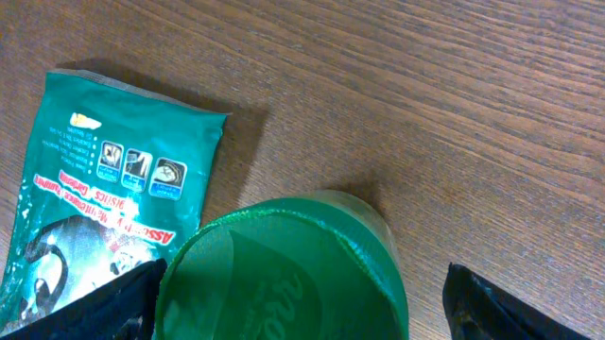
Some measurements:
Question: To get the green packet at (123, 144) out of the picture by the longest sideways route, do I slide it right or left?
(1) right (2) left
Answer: 1

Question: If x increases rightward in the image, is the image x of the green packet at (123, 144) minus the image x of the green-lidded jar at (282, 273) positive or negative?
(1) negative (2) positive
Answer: 1

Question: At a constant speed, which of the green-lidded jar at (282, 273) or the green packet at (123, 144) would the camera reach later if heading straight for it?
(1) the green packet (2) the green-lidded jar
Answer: 1

